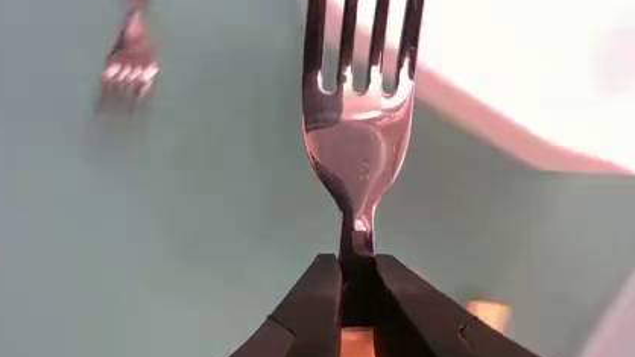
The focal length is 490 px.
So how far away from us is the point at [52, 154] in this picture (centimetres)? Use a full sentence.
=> Relative to the camera, the point at [52, 154] sits at a depth of 26.1 centimeters.
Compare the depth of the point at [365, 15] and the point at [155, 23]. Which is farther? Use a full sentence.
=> Between the point at [365, 15] and the point at [155, 23], the more distant from the lens is the point at [155, 23].
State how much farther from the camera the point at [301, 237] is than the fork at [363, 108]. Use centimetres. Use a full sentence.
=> Along the optical axis, the point at [301, 237] is offset behind the fork at [363, 108] by 16.6 centimeters.
